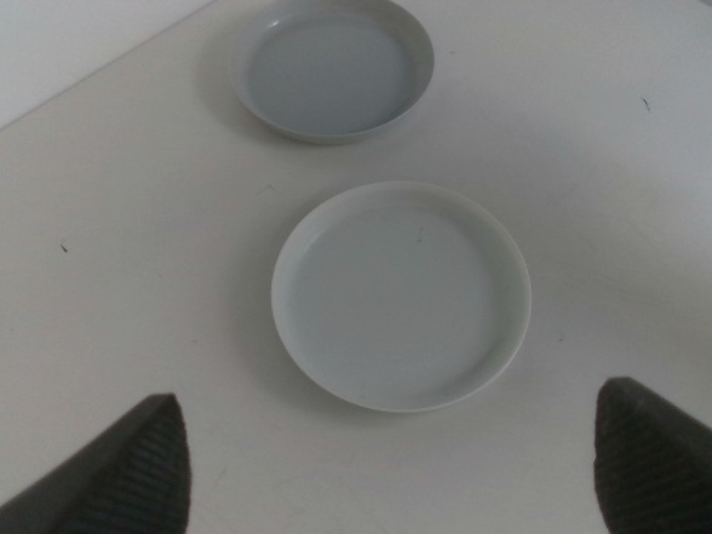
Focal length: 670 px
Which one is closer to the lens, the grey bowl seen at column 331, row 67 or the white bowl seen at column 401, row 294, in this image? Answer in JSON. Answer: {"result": "white bowl"}
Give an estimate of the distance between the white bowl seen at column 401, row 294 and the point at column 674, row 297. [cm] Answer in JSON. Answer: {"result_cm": 20.9}
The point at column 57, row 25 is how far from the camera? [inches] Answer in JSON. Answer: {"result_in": 22.5}
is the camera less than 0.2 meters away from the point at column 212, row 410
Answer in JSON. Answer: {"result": false}
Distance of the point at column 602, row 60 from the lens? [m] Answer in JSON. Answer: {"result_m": 0.671}
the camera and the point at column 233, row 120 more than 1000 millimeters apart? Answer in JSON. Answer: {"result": false}
